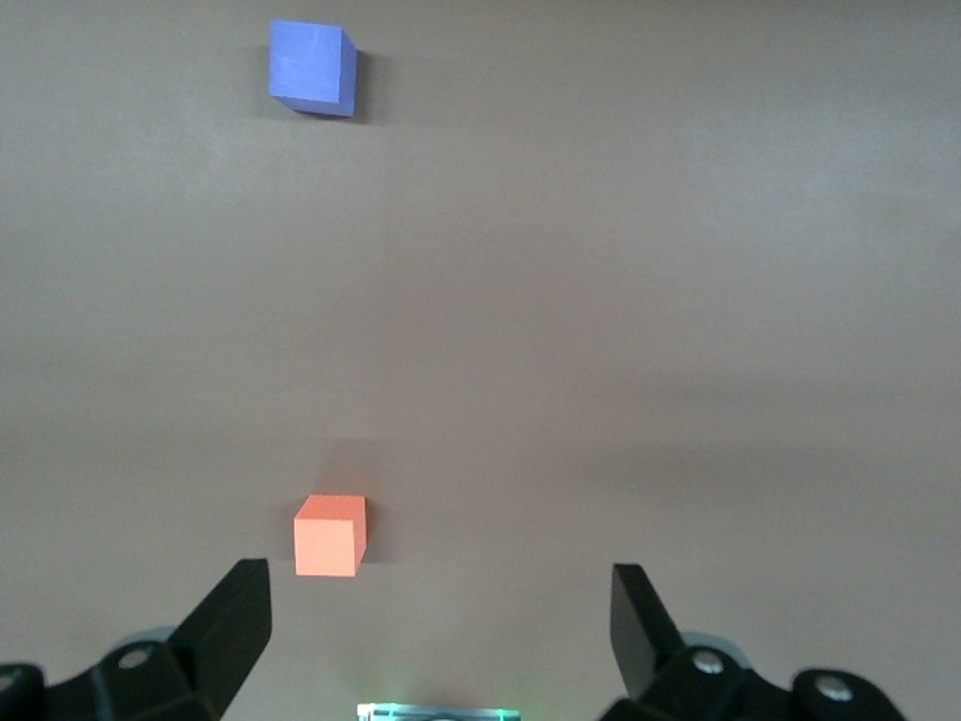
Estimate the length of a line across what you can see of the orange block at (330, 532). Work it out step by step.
Physical size: about 8.1 cm
Endpoints: (330, 496), (330, 576)
Apparent size = 576 - 496 = 80 px
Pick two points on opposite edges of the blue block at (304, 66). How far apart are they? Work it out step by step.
Physical size: about 7.1 cm
Endpoints: (271, 64), (354, 71)
Apparent size = sqrt((354 - 271)^2 + (71 - 64)^2) = 83 px
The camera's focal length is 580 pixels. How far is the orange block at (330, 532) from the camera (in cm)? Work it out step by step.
Depth = focal length * physical size / apparent size = 580 * 8.1 / 80 = 58.7 cm
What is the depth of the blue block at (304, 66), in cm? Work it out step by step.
Depth = focal length * physical size / apparent size = 580 * 7.1 / 83 = 49.6 cm
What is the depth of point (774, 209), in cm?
57.4
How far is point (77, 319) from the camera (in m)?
0.589
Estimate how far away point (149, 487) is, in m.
0.631
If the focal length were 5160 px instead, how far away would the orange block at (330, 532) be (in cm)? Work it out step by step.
Depth = focal length * physical size / apparent size = 5160 * 8.1 / 80 = 522.5 cm
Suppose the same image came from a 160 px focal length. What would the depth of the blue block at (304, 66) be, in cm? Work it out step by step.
Depth = focal length * physical size / apparent size = 160 * 7.1 / 83 = 13.7 cm
